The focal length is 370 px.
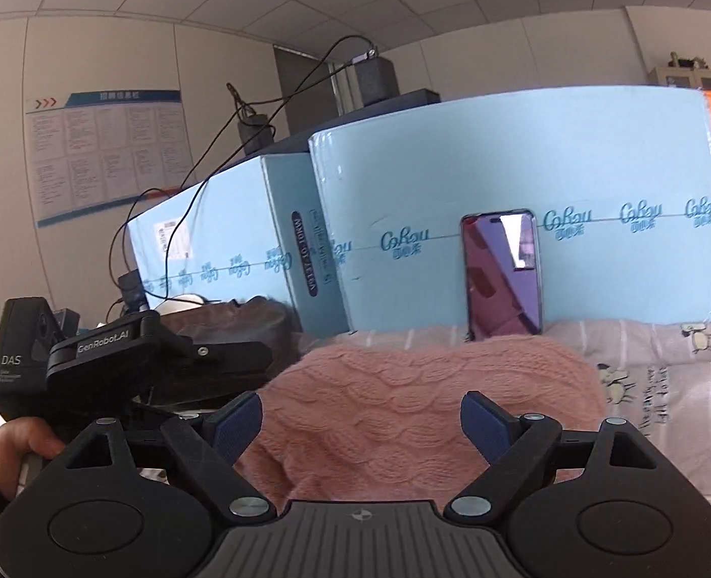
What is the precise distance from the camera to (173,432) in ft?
0.261

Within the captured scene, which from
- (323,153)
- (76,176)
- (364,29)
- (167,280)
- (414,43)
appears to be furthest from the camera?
(414,43)

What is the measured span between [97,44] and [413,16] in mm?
2789

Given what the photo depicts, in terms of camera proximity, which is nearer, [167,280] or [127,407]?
[127,407]

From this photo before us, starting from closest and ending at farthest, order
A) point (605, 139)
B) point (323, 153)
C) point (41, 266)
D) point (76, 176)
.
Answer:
point (605, 139) → point (323, 153) → point (41, 266) → point (76, 176)

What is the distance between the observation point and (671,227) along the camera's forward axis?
0.289 m

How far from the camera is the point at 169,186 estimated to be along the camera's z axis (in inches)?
87.73

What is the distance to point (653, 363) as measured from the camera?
0.272 m

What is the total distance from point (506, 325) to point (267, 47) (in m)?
3.685

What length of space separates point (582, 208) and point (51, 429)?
1.508 ft

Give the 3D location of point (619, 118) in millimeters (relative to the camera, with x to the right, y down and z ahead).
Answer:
(264, -175, 282)

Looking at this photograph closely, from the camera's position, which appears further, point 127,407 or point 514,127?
point 514,127

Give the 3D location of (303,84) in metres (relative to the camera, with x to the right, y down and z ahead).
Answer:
(-0.549, -2.170, 3.559)

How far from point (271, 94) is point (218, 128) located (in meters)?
0.819

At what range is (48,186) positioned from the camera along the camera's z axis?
1.497 m

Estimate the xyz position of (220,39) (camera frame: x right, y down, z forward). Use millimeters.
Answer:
(-1130, -2106, 2514)

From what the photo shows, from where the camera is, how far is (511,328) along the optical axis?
1.119 feet

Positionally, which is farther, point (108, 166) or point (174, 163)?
point (174, 163)

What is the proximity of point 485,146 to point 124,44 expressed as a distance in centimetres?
270.0

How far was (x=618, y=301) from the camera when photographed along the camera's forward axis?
32.8 cm

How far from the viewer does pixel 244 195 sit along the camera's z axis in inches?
18.81

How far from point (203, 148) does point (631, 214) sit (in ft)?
8.932

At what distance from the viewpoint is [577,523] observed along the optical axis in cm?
4.4
